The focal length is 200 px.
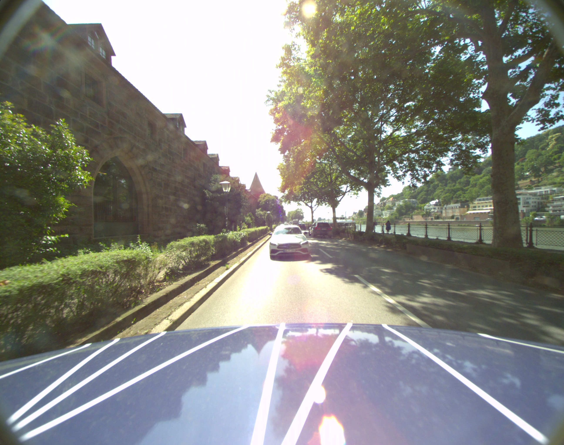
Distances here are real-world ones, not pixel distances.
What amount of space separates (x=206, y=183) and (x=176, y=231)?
6.19m

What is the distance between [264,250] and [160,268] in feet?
28.3

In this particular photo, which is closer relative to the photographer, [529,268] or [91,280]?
[91,280]

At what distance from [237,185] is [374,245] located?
13.1m

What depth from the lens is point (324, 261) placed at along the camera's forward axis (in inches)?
327

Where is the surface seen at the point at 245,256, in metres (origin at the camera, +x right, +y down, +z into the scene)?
(-1.83, 1.52, 9.58)

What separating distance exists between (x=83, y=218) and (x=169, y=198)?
6.42 meters

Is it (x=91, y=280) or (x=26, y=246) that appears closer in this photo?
(x=91, y=280)

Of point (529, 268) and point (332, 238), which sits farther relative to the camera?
point (332, 238)

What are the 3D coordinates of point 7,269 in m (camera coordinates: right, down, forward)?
(-5.99, 0.98, 4.31)

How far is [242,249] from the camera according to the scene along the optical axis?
1067 cm

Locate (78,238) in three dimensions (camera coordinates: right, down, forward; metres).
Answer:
(-8.08, 0.54, 7.82)

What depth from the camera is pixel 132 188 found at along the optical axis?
37.9 feet

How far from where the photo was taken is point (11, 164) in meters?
4.45

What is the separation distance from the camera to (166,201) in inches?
546

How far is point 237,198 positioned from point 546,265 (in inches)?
729

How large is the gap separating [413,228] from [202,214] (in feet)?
63.9

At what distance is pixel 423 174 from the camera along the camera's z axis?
22649 millimetres

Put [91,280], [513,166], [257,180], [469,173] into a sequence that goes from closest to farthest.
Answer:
[91,280]
[513,166]
[469,173]
[257,180]

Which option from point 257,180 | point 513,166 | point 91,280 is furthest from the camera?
point 257,180

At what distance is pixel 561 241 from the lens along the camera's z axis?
359 inches

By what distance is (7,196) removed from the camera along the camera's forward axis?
426cm

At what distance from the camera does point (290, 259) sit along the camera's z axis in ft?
29.1
